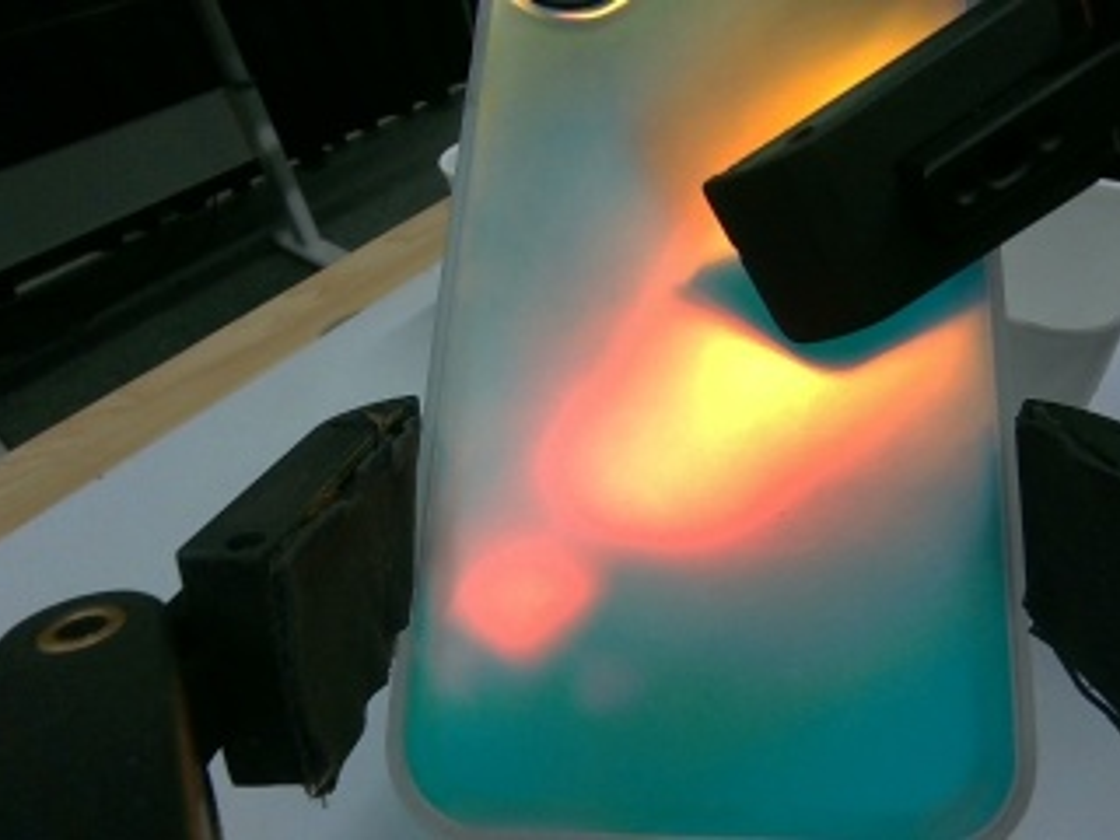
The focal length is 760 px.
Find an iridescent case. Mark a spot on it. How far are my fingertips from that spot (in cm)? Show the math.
Where the fingertips would meet: pixel (708, 471), depth ≈ 11.4 cm
Iridescent case: pixel (708, 659), depth ≈ 8.5 cm
Ahead = object depth - fingertip depth = 8.5 - 11.4 = -2.9 cm
Right of the fingertips ≈ -0.2 cm
Down from the fingertips ≈ 1.9 cm
Distance = √(ahead² + right² + down²) = √((-2.9)² + (-0.2)² + 1.9²) = 3.5 cm
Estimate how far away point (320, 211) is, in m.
1.975
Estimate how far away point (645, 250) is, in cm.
9.3
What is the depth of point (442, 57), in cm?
249.2
